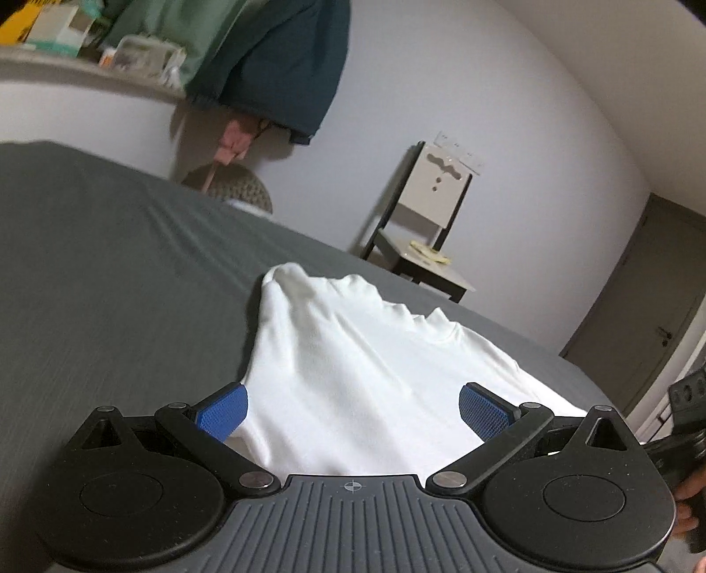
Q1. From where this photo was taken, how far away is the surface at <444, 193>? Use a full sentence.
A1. The camera is separated from the surface at <444, 193> by 1.66 m.

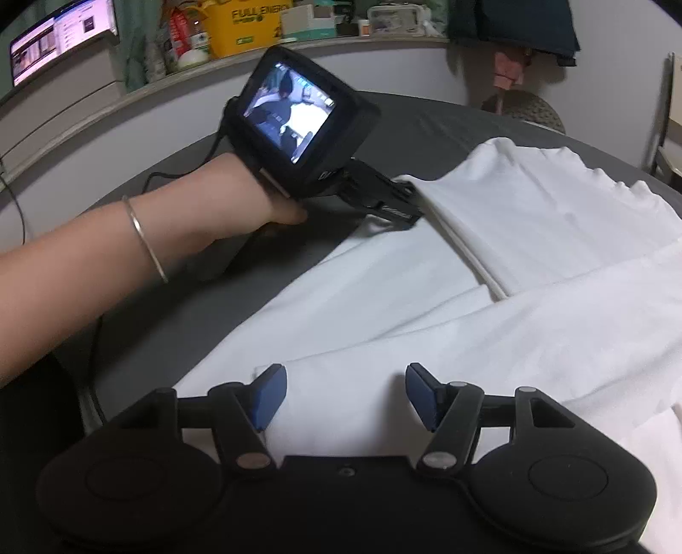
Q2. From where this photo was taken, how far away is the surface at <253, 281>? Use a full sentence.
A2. The camera is separated from the surface at <253, 281> by 0.24 m.

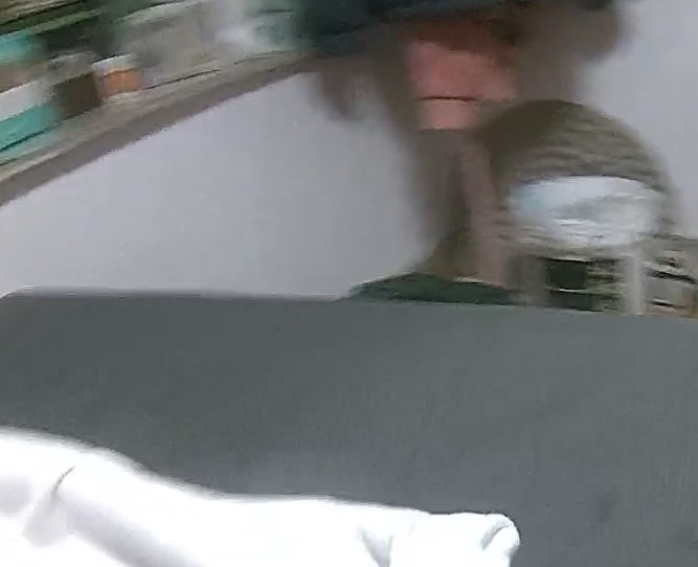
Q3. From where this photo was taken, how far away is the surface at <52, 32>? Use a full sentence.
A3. The camera is separated from the surface at <52, 32> by 1.36 m.

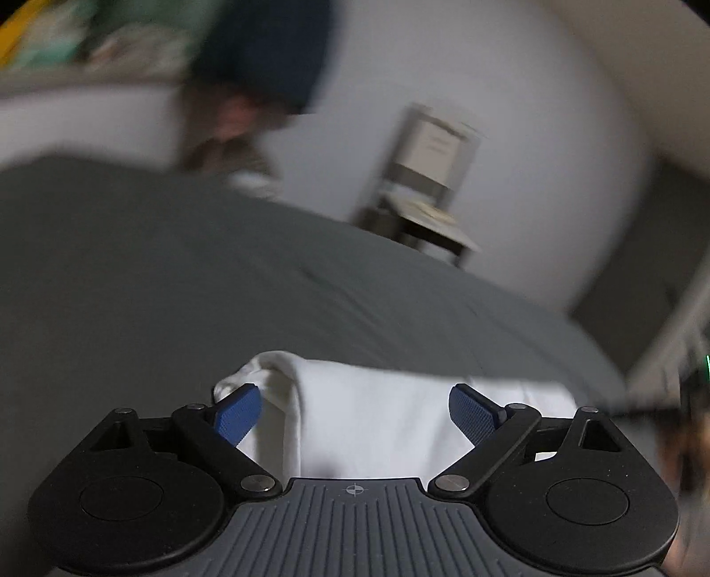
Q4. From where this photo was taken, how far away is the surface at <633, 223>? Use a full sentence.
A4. The camera is separated from the surface at <633, 223> by 2.09 m.

